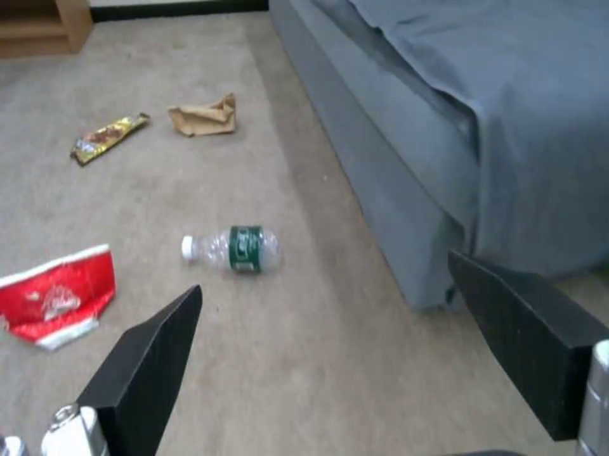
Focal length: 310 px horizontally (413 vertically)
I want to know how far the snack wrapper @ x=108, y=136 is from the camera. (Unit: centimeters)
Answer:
Estimated at 81.5 cm.
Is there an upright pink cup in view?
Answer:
no
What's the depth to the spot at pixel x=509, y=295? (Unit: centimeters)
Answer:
9.3 cm or so.
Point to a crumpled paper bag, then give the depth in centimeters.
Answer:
x=205, y=115, 83.0 cm
